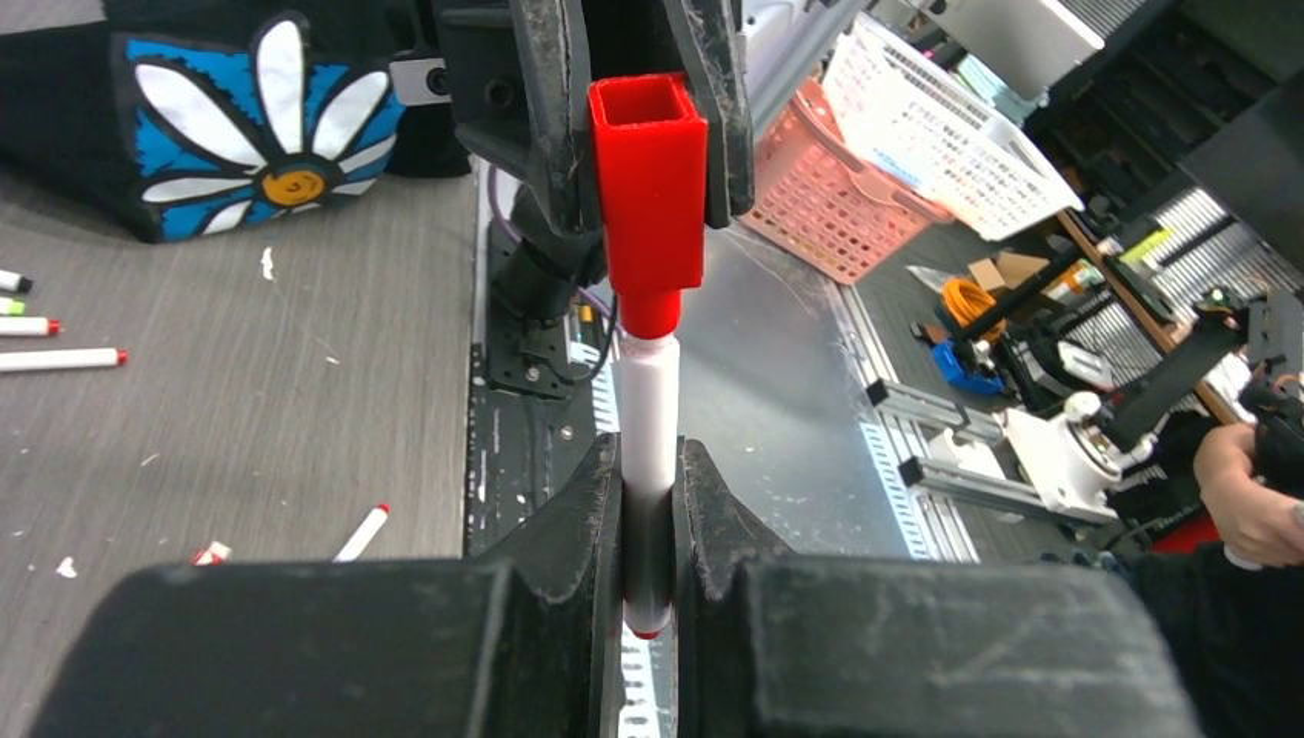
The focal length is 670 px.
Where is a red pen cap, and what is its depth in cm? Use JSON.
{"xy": [649, 126], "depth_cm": 7.2}
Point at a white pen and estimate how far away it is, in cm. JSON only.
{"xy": [74, 357], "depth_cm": 36.0}
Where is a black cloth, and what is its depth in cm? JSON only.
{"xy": [1224, 608], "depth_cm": 83.5}
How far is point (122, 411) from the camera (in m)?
0.363
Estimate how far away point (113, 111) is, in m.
0.383
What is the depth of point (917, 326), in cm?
332.0
